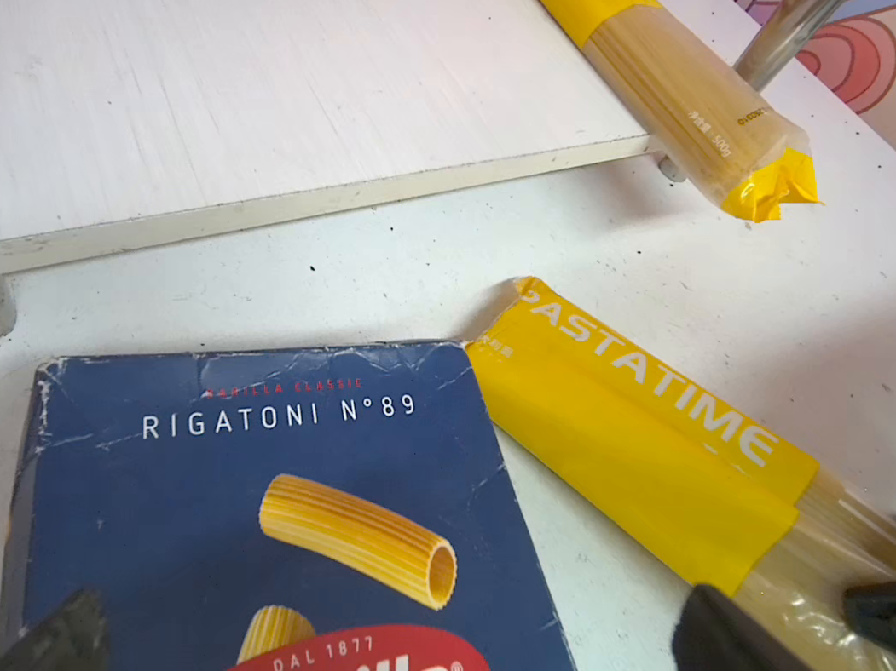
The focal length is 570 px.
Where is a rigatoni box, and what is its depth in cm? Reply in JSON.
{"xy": [278, 507], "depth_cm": 16.7}
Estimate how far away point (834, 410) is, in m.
0.358
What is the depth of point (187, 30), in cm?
27.3
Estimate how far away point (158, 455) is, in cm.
16.3
